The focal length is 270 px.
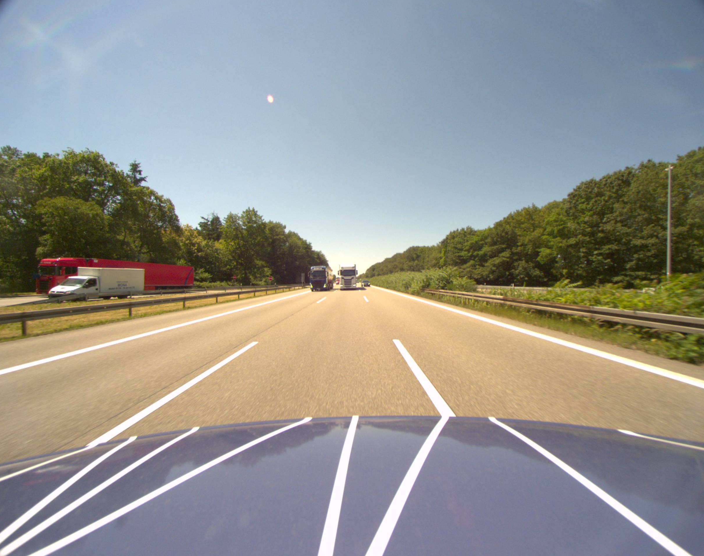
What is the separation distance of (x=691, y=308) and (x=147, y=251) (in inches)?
2346

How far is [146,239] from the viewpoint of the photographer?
135ft

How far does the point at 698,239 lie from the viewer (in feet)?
122

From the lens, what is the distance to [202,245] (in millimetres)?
68207

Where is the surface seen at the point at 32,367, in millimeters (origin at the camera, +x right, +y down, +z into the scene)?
(-6662, 1867, 5616)

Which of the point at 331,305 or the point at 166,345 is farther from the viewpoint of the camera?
the point at 331,305

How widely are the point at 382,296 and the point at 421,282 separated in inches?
146

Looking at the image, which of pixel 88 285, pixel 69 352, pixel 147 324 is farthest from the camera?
pixel 88 285

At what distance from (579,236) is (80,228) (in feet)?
247

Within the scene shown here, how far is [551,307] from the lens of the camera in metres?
7.94

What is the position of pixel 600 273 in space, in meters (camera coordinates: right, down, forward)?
(46.05, -0.77, 48.45)

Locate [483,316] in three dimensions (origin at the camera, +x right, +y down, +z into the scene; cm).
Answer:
(547, 159, 1085)

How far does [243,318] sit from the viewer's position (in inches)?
481

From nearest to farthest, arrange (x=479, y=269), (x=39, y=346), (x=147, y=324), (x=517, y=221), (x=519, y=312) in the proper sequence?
(x=39, y=346)
(x=519, y=312)
(x=147, y=324)
(x=517, y=221)
(x=479, y=269)

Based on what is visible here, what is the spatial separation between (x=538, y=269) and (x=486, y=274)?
43.1 ft

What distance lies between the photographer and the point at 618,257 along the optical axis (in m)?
46.6

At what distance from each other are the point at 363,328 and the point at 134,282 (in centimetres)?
2776

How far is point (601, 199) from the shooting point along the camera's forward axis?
44.8m

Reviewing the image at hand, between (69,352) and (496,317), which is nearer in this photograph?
(69,352)

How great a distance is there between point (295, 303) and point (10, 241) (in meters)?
42.1

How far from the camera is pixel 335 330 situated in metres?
8.92

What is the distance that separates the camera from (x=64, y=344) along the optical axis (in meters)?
7.75

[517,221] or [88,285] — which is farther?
[517,221]
